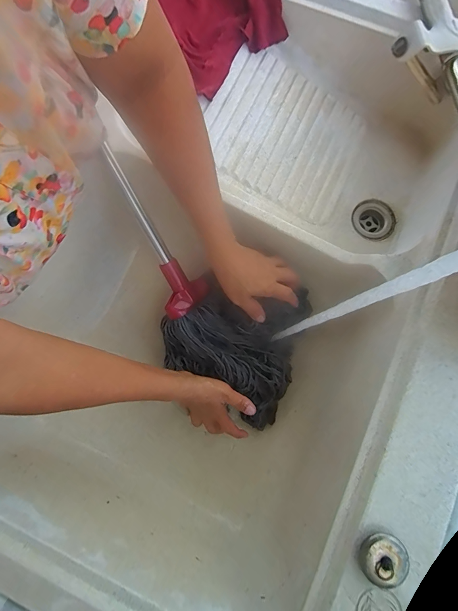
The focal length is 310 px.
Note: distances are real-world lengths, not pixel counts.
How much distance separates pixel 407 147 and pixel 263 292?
36.2 cm

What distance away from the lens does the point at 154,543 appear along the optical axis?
39.2 cm

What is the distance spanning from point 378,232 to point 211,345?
12.80 inches

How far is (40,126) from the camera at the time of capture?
0.216 meters

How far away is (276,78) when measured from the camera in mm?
489

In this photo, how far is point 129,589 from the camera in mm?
314

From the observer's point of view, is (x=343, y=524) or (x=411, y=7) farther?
(x=411, y=7)

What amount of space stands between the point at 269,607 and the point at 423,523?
0.192 meters

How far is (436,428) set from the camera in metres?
0.330

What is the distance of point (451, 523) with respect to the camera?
32.4 cm

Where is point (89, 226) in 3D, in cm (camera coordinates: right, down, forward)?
(-21.5, -12.2, 48.4)

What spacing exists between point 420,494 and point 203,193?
0.394 metres

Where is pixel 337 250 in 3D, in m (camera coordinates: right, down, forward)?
(0.151, -0.076, 0.435)

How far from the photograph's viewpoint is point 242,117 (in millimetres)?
475

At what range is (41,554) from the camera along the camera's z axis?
0.317m

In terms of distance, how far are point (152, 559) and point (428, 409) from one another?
1.170 ft

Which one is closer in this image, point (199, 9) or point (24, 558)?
point (24, 558)

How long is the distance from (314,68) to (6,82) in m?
0.490

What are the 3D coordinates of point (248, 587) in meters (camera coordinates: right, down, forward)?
(0.023, 0.340, 0.378)

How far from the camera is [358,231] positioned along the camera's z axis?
0.506 m

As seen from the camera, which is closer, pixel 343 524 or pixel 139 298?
pixel 343 524
